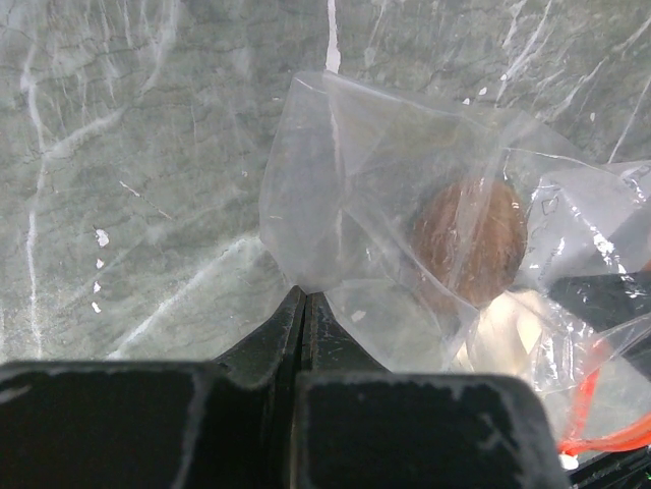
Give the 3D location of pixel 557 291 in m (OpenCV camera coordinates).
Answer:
(0.151, 0.029, 0.255)

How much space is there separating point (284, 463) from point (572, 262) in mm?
264

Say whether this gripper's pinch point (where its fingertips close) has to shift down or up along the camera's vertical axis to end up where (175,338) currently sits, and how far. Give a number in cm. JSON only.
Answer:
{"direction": "down", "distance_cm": 2.3}

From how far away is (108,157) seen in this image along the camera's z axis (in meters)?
0.14

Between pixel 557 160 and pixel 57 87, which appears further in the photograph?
pixel 557 160

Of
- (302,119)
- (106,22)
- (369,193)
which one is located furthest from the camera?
(369,193)

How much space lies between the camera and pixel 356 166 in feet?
0.60

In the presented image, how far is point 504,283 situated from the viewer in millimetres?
227

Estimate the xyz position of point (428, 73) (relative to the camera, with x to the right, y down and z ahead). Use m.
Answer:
(0.047, -0.079, 0.180)

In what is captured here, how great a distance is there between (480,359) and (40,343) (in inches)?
9.33

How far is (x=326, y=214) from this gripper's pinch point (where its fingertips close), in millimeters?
50

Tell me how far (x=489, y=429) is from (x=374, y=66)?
0.17 meters

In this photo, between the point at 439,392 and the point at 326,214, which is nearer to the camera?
the point at 439,392

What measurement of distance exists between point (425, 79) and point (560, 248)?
0.502 ft

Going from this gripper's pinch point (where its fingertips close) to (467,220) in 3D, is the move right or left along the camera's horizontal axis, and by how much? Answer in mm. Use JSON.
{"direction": "right", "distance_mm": 73}

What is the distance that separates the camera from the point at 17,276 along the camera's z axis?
0.485 feet

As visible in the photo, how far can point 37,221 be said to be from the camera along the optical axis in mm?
144

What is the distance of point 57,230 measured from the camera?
0.15 m

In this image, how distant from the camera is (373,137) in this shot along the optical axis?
0.596 feet

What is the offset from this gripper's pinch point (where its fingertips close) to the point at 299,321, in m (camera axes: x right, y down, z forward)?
(-0.008, 0.001, -0.041)

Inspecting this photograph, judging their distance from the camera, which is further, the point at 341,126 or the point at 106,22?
the point at 341,126

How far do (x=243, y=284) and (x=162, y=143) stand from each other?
7.1 centimetres

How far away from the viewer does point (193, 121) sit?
15.1cm

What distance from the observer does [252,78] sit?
0.15m

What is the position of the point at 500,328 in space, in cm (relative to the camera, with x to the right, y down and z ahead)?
(11.2, 5.2, 25.2)

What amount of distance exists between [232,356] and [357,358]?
0.03 m

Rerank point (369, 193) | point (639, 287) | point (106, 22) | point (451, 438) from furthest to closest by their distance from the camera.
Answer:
point (639, 287)
point (369, 193)
point (106, 22)
point (451, 438)
